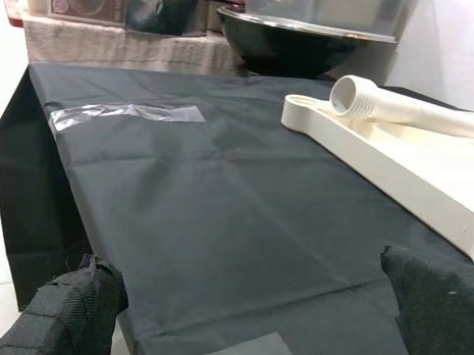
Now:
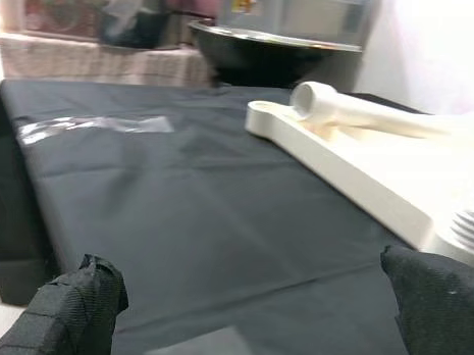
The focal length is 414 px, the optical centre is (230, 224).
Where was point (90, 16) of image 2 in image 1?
[117, 0]
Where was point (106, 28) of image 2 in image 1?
[133, 12]
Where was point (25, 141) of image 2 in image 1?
[58, 127]
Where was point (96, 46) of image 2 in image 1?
[122, 31]
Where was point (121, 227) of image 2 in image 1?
[157, 222]
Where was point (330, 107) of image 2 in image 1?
[371, 103]
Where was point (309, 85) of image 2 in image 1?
[351, 79]
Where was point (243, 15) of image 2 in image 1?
[273, 2]
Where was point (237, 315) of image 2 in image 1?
[281, 321]
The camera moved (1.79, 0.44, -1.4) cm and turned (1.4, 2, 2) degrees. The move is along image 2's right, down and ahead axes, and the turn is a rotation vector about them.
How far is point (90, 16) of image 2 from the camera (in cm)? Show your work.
Match in image 1: (117, 0)
Lens distortion: small
Corrected for the turn = (117, 0) rotated by (-1.4, -2, -2) degrees = (95, 15)
Shift in x = 95 − 90 = 5 px, too small to triangulate
Depth by eye ≈ 100.9 cm
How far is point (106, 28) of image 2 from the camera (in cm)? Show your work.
Match in image 1: (133, 12)
Lens distortion: small
Corrected for the turn = (133, 12) rotated by (-1.4, -2, -2) degrees = (112, 26)
Shift in x = 112 − 106 = 6 px, too small to triangulate
Depth by eye ≈ 102.3 cm
